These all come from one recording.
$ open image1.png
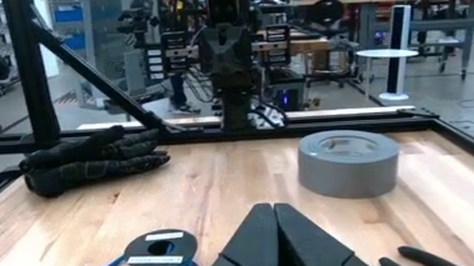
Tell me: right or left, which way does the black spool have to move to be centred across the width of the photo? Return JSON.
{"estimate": "right"}

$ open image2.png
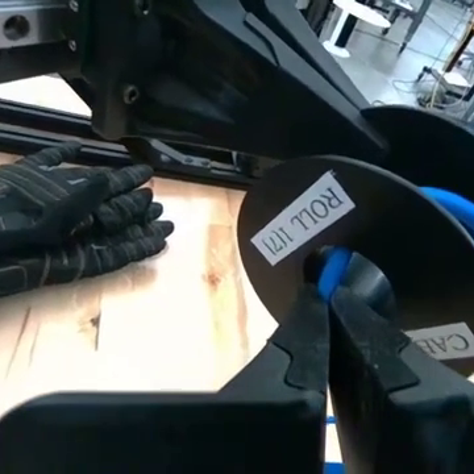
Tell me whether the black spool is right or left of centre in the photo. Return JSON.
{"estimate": "right"}

